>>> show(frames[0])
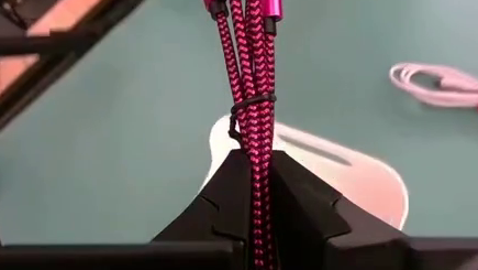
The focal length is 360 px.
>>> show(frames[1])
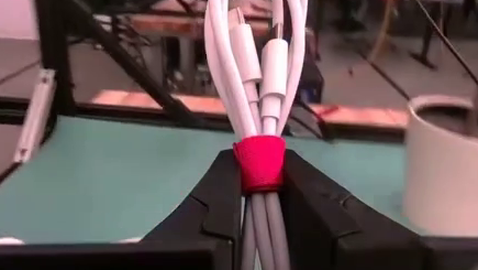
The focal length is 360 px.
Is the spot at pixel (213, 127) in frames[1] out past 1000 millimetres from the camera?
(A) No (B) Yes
(A) No
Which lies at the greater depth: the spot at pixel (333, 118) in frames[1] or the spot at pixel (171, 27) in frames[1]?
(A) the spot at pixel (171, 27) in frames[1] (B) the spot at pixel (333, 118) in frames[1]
(A) the spot at pixel (171, 27) in frames[1]
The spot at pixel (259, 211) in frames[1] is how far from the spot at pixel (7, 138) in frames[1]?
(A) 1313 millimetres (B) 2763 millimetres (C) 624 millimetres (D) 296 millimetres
(C) 624 millimetres
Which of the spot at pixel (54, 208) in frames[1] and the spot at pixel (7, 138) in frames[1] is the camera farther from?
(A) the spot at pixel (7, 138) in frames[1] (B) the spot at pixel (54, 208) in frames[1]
(A) the spot at pixel (7, 138) in frames[1]
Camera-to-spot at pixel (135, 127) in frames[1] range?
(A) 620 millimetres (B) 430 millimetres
(A) 620 millimetres
